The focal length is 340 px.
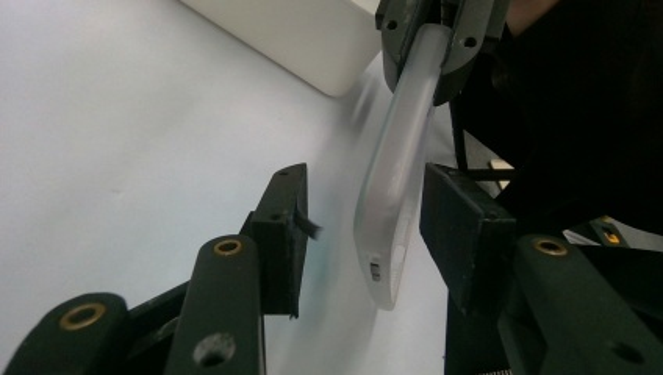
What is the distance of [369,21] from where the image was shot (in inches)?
10.42

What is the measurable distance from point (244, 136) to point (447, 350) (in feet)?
0.742

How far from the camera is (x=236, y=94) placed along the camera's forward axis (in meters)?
0.283

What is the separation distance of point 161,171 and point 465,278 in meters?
0.202

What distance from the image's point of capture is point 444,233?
0.092 m

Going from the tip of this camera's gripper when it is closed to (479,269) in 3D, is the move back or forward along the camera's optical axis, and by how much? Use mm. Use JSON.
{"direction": "back", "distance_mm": 36}

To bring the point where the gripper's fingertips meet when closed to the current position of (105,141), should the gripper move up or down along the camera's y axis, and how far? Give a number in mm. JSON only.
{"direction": "up", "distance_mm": 31}

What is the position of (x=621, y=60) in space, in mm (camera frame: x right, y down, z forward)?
(205, -90, 238)

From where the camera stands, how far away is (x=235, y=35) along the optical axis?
0.309m

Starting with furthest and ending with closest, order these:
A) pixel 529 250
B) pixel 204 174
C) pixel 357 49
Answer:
pixel 357 49
pixel 204 174
pixel 529 250

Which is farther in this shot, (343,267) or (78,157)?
(343,267)

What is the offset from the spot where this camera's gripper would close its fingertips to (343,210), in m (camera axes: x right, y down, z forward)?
(-0.001, 0.016, 0.164)

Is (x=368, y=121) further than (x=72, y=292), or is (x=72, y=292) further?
(x=368, y=121)

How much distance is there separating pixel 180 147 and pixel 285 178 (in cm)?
16.5

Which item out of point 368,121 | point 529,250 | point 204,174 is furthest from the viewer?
point 368,121

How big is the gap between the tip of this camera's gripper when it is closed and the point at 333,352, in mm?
146

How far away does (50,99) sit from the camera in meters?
0.209

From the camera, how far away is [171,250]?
0.652ft

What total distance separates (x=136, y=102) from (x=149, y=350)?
0.734 feet

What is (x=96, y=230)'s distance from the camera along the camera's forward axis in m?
0.185

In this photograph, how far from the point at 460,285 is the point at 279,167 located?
20.2 cm

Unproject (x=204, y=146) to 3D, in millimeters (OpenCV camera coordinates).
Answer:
(-92, -30, 244)

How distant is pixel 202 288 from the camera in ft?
0.198

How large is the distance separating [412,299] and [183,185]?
18.7cm

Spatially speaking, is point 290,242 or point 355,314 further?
point 355,314

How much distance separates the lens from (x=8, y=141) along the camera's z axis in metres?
0.187

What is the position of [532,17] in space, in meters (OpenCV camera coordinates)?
(0.146, -0.123, 0.244)
